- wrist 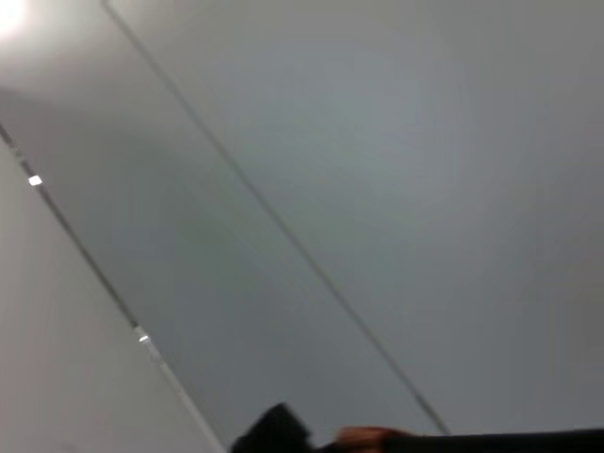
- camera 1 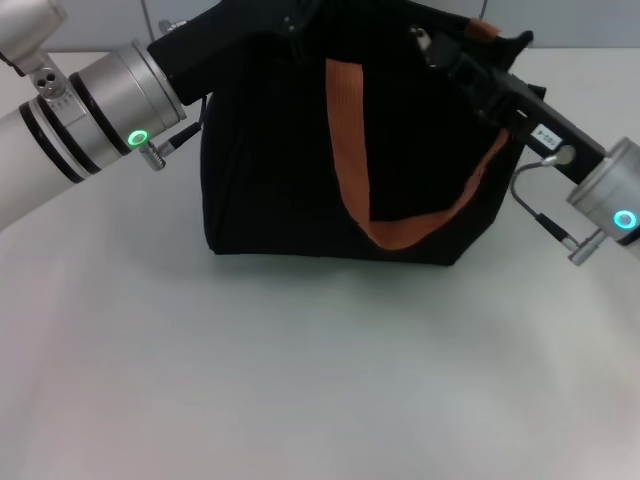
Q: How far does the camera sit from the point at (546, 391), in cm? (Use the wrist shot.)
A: 47.9 cm
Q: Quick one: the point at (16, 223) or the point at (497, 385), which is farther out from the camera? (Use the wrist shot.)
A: the point at (16, 223)
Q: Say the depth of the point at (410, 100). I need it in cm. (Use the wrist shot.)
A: 46.0 cm
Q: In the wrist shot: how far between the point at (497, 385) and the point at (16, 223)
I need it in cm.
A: 74.5 cm
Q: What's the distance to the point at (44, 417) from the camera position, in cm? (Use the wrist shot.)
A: 77.0 cm
